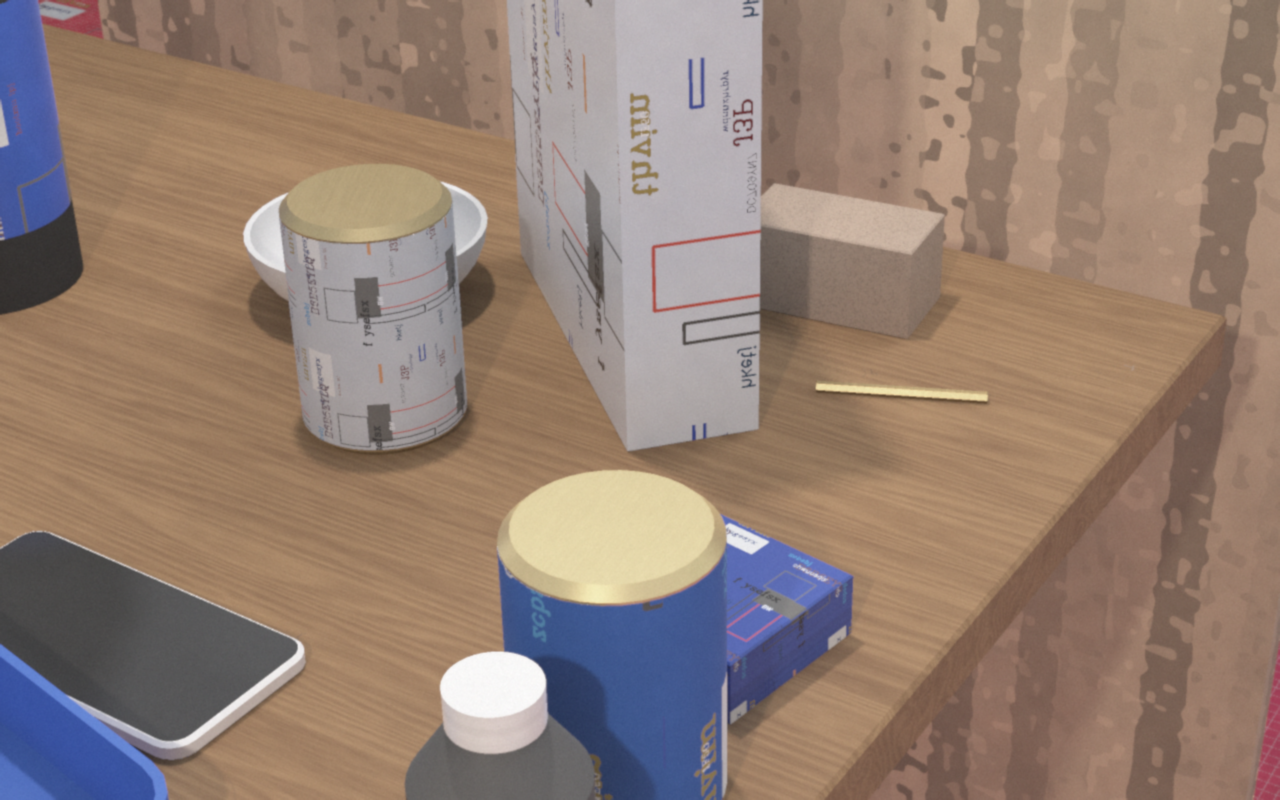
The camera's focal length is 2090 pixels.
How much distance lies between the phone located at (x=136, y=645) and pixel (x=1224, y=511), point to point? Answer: 70.7 centimeters
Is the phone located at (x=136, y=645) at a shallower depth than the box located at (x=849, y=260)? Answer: Yes
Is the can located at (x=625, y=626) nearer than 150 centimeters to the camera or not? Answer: Yes
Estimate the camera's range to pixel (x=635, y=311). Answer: 88.5 centimeters
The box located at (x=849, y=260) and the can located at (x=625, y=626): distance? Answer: 38.8 centimeters
